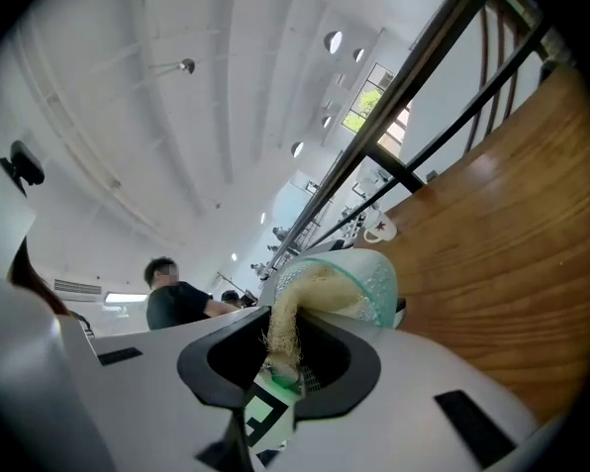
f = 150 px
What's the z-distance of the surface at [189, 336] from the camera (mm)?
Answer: Estimated at 55 mm.
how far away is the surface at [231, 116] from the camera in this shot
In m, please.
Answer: About 2.500 m from the camera.
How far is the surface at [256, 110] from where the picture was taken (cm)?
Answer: 289.6 cm.
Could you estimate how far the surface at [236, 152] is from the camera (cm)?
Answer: About 338.5 cm.
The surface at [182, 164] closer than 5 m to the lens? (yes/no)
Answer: yes
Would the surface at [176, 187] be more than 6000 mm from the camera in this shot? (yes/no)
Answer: no
